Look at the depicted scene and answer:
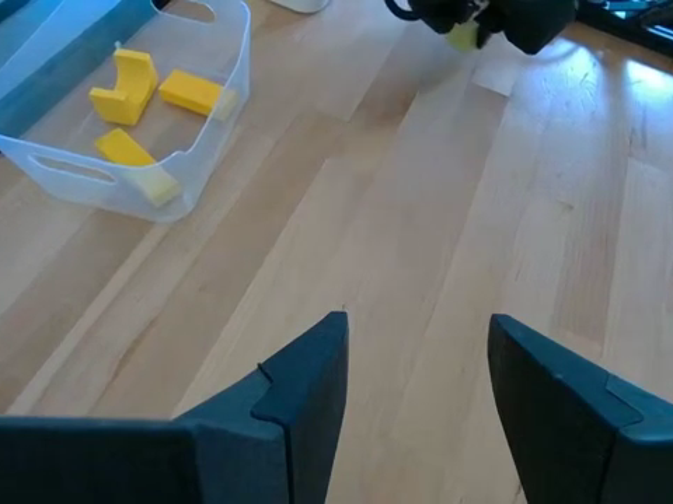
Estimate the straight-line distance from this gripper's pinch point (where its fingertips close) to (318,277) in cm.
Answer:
25.9

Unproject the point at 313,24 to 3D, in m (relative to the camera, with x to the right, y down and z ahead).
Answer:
(-0.025, -0.256, 0.515)

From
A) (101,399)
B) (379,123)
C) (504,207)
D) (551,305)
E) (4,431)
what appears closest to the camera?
(4,431)

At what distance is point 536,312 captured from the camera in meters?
0.36

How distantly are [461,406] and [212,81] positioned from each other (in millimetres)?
373

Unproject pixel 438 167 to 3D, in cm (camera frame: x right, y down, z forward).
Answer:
(9.8, -8.1, 42.9)

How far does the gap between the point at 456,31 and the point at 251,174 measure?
0.28m

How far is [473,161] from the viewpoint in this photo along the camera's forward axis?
437 millimetres

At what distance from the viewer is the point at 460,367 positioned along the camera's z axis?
33.7 centimetres

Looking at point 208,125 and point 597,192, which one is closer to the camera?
point 208,125

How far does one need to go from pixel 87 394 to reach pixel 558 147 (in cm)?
46.8

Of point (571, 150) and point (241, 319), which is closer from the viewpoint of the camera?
point (241, 319)

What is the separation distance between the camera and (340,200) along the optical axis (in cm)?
40.3

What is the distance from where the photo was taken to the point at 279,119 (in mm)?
443

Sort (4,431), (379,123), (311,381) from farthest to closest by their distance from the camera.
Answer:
(379,123), (311,381), (4,431)

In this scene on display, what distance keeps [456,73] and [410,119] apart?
9.5 cm

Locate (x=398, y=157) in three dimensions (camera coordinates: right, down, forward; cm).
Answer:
(6.0, -9.0, 43.1)

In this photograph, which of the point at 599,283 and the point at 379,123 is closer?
the point at 599,283

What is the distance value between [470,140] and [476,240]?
0.12 metres

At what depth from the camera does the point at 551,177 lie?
43.5cm

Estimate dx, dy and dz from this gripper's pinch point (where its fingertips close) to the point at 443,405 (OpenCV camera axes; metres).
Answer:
(0.058, 0.091, 0.215)

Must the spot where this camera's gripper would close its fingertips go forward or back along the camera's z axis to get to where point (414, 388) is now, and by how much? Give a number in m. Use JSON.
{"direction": "forward", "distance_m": 0.219}

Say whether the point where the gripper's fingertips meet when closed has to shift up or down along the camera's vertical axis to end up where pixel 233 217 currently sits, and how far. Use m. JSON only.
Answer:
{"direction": "up", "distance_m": 0.049}

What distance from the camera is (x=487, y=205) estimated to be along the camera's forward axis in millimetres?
413

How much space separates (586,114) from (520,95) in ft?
0.25

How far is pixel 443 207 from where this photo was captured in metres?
0.41

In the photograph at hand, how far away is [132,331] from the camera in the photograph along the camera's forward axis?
33.5 centimetres
